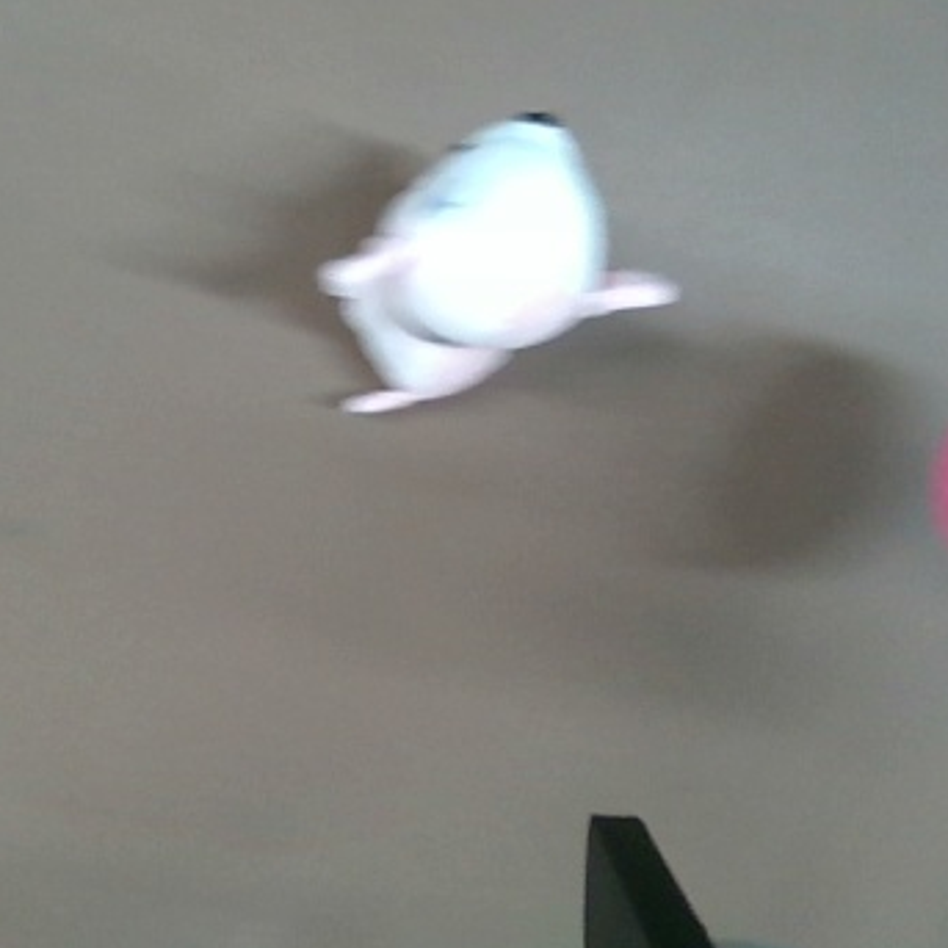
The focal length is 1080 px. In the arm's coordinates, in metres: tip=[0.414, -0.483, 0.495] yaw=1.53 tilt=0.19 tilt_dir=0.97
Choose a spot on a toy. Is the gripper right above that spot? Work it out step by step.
Toy: at (479, 266)
Where the gripper would land: (189, 426)
Offset right in the picture: about 0.132 m
Offset up in the picture: about 0.092 m
Picture right, in the arm's axes = (cos(yaw), sin(yaw)) = (cos(1.53), sin(1.53)) = (0.041, 0.999)
Picture up, in the arm's axes = (-sin(yaw), cos(yaw)) = (-0.999, 0.041)
Move = offset right * picture right + offset up * picture up = 0.132 * (0.041, 0.999) + 0.092 * (-0.999, 0.041) = (-0.086, 0.136) m
Target = tip + move = (0.414, -0.483) + (-0.086, 0.136) = (0.328, -0.347) m
Length of the move = sqrt((-0.086)^2 + 0.136^2) = 0.161 m
Lined up (within 0.02 m)? 0.161 >= 0.02, so no
